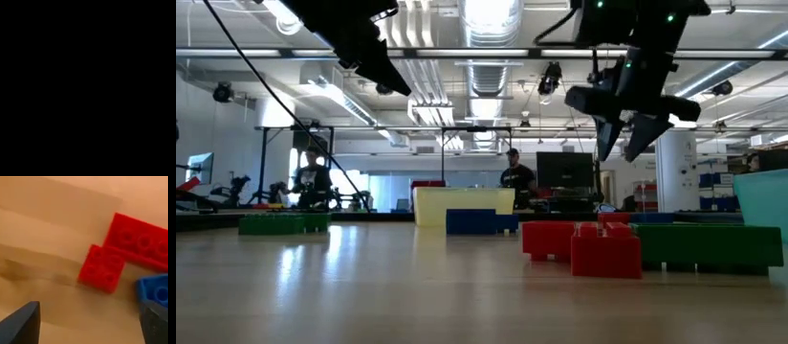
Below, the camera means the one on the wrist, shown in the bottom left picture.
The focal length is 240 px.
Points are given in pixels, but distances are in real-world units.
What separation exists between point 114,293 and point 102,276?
24 mm

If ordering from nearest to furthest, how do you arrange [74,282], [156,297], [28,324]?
[28,324] < [156,297] < [74,282]

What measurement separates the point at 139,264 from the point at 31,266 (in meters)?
0.099

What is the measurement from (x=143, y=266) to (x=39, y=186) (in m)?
0.129

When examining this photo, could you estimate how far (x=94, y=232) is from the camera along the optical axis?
23.7 centimetres

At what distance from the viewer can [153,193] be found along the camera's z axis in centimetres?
25.0

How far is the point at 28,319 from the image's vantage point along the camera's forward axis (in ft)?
0.269

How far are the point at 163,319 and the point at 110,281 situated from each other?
0.125m

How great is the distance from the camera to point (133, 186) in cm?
25.1

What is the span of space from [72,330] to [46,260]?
0.069m

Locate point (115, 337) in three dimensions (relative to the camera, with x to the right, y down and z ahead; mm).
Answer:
(28, 68, 213)

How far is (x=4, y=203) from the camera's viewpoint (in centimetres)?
24.1

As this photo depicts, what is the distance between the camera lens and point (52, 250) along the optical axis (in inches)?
9.08

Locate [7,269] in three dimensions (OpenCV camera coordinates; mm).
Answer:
(-71, 8, 224)

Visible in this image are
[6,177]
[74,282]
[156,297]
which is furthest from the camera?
[6,177]

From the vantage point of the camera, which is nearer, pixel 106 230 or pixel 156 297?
pixel 156 297

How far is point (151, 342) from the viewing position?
0.310ft

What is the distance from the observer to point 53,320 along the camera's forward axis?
0.703 feet

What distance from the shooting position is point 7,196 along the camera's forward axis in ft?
0.797

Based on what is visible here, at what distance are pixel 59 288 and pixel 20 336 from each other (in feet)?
0.486

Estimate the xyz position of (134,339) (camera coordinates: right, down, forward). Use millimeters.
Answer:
(44, 69, 213)

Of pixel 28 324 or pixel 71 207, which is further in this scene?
pixel 71 207
